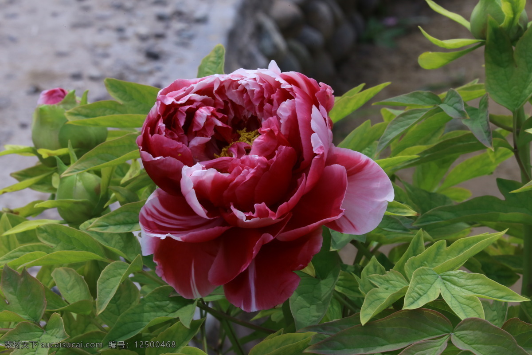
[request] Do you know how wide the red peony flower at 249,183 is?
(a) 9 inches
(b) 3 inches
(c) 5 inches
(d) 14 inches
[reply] (c)
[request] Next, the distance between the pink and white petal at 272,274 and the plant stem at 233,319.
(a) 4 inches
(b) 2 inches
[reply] (a)
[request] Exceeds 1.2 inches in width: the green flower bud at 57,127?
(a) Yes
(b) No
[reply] (a)
